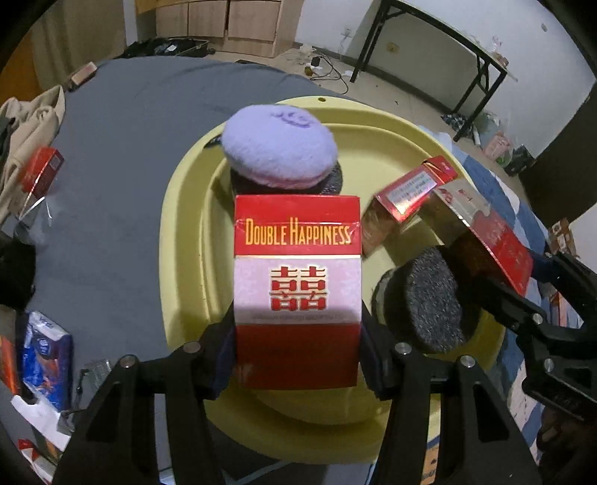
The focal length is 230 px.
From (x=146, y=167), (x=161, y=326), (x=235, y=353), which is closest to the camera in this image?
(x=235, y=353)

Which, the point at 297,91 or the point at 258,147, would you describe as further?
the point at 297,91

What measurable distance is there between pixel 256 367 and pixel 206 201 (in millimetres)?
94

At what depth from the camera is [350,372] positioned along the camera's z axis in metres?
0.091

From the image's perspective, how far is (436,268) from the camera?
0.119 m

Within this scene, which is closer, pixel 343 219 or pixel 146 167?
pixel 343 219

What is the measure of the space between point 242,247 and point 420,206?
0.104 m

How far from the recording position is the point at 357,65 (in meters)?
1.075

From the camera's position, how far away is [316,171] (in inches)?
3.87

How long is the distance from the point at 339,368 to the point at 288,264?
0.175ft

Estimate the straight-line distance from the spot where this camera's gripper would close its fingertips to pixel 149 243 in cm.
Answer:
10.8

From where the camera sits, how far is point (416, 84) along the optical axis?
127.2 centimetres

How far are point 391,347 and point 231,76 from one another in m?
0.317

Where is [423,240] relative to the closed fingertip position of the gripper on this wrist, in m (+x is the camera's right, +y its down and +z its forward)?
(0.097, -0.037, 0.022)

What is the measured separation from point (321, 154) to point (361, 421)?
0.469 ft

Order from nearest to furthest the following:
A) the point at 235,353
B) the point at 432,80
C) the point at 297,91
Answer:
the point at 235,353 < the point at 297,91 < the point at 432,80

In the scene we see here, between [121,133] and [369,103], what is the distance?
51.59 inches

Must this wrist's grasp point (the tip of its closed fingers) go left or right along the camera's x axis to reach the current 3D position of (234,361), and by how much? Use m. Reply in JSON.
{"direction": "left", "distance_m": 0.025}

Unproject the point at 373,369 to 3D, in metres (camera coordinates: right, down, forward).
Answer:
(0.029, 0.047, 0.072)

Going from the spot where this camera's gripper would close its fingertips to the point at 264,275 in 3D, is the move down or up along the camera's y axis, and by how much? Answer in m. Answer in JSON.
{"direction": "up", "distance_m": 0.022}

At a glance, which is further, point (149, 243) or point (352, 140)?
point (352, 140)

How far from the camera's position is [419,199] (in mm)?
120

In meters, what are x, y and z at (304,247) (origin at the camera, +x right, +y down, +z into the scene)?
(0.004, 0.001, 0.095)

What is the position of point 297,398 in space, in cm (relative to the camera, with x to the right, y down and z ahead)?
(0.1, 8.3, 10.3)

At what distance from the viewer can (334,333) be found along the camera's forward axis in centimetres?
9.3

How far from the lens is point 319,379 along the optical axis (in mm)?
91

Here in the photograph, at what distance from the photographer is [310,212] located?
0.097 meters
